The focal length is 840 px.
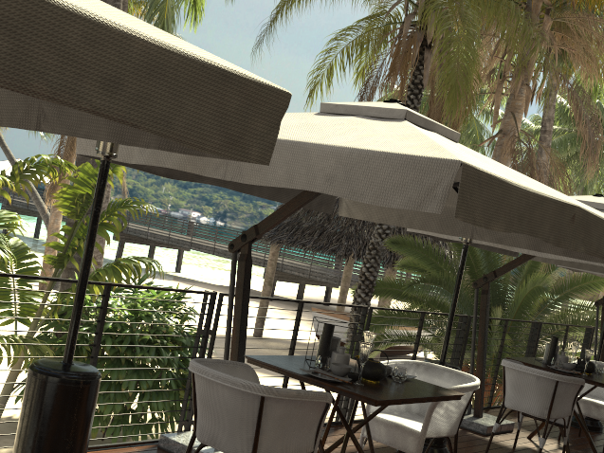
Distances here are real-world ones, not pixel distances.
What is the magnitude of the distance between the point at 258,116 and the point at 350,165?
121cm

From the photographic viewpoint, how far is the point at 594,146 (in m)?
15.8

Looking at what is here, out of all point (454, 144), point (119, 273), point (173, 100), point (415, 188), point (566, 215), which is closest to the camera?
point (173, 100)

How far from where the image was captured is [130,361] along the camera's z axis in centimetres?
1084

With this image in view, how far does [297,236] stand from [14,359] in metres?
14.9

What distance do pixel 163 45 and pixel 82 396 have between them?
81.8 inches

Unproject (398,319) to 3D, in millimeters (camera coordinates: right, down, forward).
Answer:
(1558, 1503, 13429)

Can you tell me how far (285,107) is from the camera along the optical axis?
233 cm

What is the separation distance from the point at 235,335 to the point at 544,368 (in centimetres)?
312

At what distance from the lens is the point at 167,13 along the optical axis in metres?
22.8

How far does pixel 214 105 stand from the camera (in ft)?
7.01

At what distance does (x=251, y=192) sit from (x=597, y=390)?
14.8 feet

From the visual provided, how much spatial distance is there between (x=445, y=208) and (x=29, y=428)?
129 inches

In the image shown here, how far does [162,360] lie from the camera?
10.7m

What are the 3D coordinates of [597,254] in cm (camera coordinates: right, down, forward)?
(154, 14, 430)

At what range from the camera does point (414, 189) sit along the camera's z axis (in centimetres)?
322

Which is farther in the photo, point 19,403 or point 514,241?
point 19,403

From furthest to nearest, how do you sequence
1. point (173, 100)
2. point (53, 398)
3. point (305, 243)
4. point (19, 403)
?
point (305, 243) → point (19, 403) → point (53, 398) → point (173, 100)

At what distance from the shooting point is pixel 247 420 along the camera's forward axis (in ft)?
12.6

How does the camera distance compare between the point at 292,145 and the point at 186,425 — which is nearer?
the point at 292,145

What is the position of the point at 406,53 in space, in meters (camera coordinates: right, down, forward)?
(1.69, -2.80, 13.68)

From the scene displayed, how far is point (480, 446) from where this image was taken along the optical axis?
6954 millimetres

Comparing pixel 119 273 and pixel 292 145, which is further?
pixel 119 273
